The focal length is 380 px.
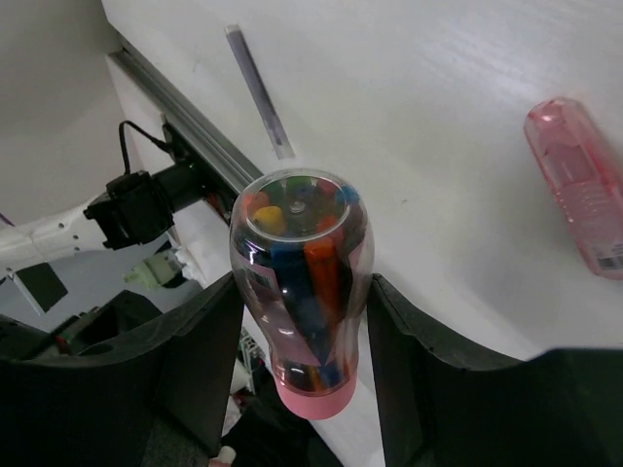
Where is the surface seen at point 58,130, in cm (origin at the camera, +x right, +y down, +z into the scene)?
(-46.6, -17.8, 67.3)

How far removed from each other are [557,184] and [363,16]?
0.453 feet

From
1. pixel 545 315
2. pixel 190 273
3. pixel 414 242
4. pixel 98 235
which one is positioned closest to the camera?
pixel 545 315

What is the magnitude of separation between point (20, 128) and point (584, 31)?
77.7 cm

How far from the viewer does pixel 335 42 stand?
0.792 feet

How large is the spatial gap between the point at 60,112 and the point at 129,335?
73.7cm

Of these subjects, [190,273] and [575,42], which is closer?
[575,42]

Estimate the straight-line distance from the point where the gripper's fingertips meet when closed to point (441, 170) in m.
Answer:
0.124

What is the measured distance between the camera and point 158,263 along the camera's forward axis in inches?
38.72

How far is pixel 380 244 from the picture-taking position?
12.47 inches

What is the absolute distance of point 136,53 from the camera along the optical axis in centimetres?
55.7

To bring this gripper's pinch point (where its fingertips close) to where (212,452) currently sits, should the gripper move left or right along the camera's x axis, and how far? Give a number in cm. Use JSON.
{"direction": "left", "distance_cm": 2.5}

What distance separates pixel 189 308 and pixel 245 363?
986mm

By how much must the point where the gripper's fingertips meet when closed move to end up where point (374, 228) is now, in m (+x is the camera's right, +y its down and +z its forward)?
(0.050, -0.021, 0.162)

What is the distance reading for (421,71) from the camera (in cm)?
20.5

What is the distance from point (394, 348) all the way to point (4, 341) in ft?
1.000

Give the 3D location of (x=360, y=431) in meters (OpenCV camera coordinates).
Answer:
(0.066, 0.325, 0.614)

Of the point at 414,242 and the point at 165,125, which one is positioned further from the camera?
the point at 165,125

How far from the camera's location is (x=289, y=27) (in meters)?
0.268

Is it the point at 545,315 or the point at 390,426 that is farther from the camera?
the point at 545,315

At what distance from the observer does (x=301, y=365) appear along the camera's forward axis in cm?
14.7

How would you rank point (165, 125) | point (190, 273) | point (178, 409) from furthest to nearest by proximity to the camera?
point (190, 273)
point (165, 125)
point (178, 409)

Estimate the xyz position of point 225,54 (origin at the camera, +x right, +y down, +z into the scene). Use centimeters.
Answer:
(-8.8, -16.4, 35.3)

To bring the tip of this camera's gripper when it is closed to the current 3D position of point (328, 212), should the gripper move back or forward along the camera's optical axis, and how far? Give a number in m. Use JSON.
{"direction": "back", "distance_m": 0.032}

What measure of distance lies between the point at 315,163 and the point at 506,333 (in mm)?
195

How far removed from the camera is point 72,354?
252mm

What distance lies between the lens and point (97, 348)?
0.246ft
